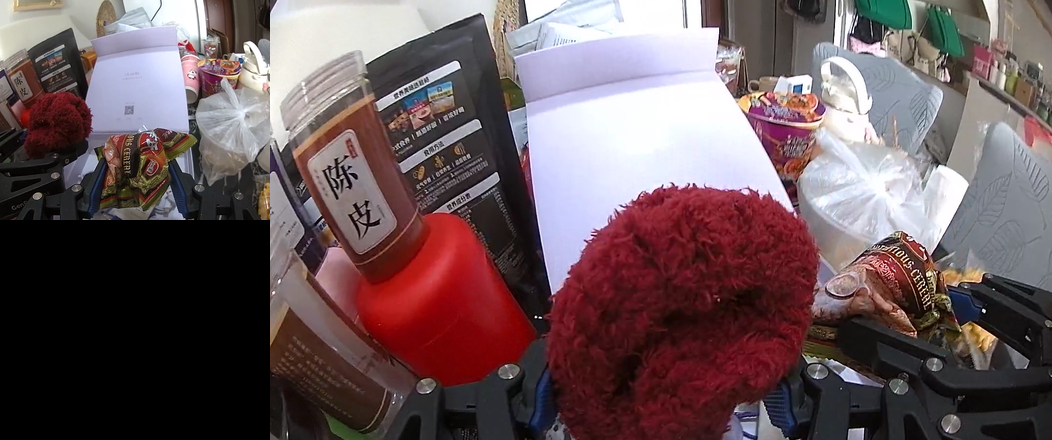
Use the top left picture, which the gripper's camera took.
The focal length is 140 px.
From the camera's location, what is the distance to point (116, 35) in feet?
1.04

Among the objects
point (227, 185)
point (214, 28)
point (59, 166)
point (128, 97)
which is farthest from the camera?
point (214, 28)

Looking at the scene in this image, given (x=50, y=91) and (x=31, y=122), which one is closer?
(x=31, y=122)

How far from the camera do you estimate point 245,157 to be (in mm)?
143

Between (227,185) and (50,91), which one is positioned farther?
(50,91)

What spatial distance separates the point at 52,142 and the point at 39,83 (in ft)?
0.66

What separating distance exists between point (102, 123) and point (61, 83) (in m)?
0.15

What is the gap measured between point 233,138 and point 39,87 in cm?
35.6

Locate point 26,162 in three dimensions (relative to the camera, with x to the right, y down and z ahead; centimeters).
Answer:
(-9.1, 4.1, 8.4)

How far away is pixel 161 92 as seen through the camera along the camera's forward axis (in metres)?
0.27

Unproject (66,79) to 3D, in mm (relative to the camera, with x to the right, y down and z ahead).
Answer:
(-168, -78, 305)

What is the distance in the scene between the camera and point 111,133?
0.864 feet

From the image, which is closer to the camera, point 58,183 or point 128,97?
point 58,183

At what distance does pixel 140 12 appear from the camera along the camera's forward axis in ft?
1.31

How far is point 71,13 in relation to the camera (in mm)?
483

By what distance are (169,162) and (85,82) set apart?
0.30 meters

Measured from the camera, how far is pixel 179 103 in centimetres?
25.1

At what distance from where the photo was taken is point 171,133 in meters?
0.10

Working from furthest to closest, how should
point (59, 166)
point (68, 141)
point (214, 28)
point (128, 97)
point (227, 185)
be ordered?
point (214, 28), point (128, 97), point (227, 185), point (68, 141), point (59, 166)

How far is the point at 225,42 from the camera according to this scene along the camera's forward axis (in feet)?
2.32

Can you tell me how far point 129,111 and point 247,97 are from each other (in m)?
0.22

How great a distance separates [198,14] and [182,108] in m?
0.76

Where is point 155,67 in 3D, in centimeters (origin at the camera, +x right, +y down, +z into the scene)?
(4.5, -9.7, 30.0)
